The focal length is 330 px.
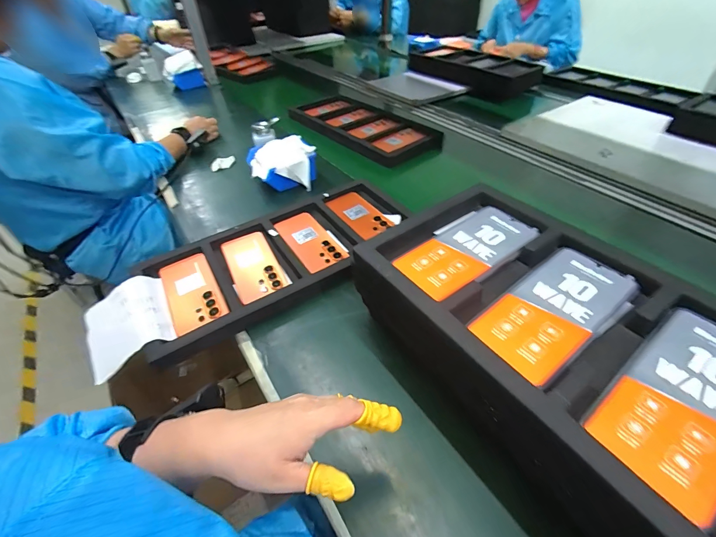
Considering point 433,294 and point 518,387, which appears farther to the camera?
point 433,294

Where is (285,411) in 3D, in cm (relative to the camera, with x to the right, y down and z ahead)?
(-5.6, 11.1, 25.6)

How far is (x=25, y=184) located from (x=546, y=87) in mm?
1606

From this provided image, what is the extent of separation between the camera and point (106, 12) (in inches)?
53.36

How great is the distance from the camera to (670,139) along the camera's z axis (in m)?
0.879

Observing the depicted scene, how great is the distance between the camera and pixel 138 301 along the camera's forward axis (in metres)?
0.504

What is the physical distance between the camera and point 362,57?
2.130 m

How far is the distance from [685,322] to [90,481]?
45.9cm

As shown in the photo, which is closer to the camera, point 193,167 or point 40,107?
point 40,107

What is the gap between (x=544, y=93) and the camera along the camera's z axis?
126.3 cm

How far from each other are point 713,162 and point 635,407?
93.3 centimetres

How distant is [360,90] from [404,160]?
0.591 metres

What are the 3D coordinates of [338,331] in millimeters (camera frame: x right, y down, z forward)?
(-29, 95, 497)

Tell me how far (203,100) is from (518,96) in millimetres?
1163

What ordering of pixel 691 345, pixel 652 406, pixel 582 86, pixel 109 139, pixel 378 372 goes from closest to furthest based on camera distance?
pixel 652 406 < pixel 691 345 < pixel 378 372 < pixel 109 139 < pixel 582 86

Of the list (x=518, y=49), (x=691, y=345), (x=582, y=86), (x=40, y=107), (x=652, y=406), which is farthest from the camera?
(x=518, y=49)

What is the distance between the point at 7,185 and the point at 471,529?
1.033m

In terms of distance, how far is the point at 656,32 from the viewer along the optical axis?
180.9 centimetres

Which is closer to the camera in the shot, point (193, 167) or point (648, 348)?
point (648, 348)

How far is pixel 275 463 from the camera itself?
234mm

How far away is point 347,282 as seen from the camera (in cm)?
53.0

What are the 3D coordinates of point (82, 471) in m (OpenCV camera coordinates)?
(-0.160, 0.118, 0.192)

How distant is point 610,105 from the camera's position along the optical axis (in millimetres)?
1058
